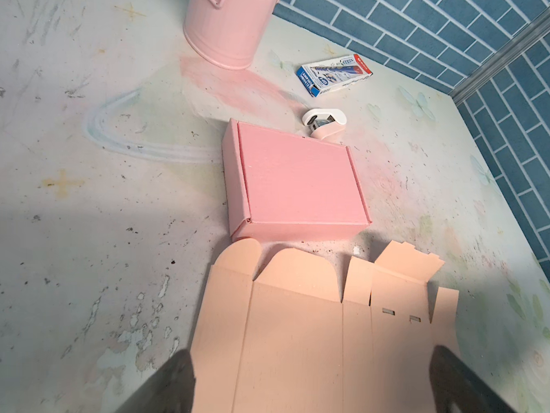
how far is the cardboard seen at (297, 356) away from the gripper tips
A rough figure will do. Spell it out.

Eighteen centimetres.

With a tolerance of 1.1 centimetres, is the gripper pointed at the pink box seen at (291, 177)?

Nope.

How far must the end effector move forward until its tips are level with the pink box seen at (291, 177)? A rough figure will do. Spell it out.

Twenty centimetres.

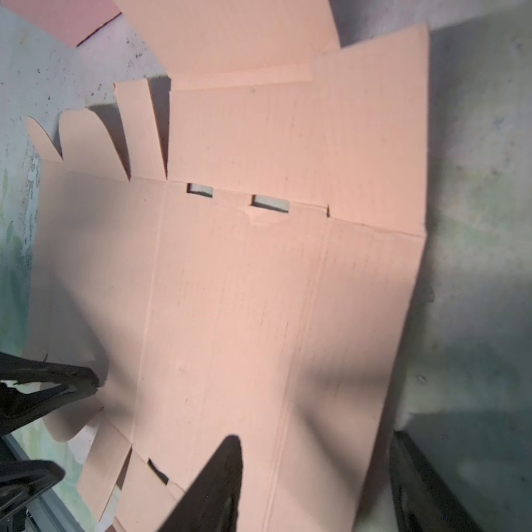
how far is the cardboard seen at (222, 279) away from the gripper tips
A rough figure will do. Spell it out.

Eight centimetres.

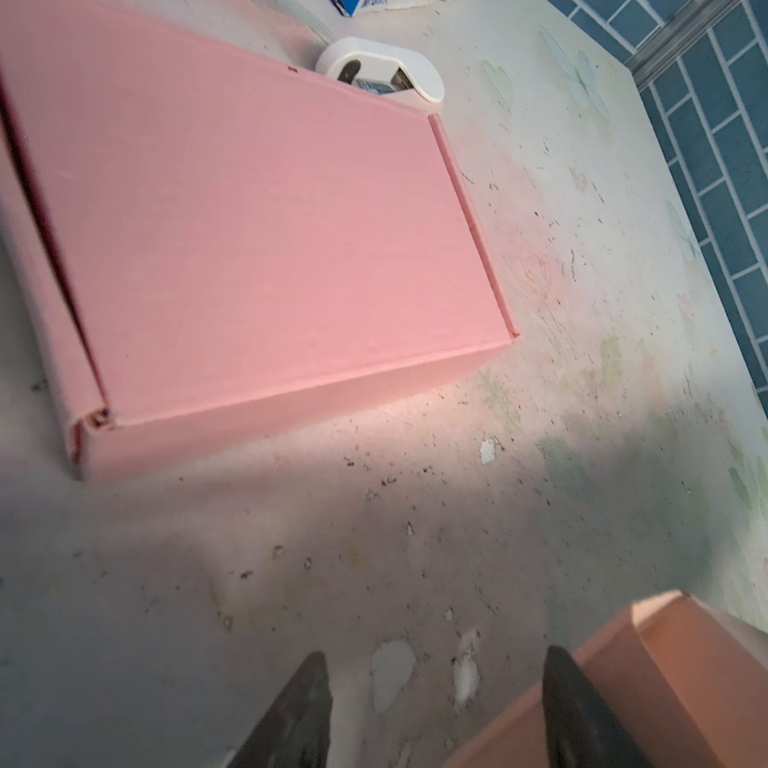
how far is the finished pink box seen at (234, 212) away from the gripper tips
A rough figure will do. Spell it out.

Twelve centimetres.

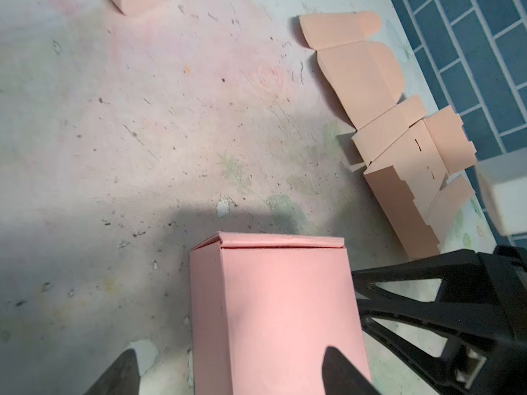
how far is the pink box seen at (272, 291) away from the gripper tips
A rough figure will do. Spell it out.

Five centimetres.

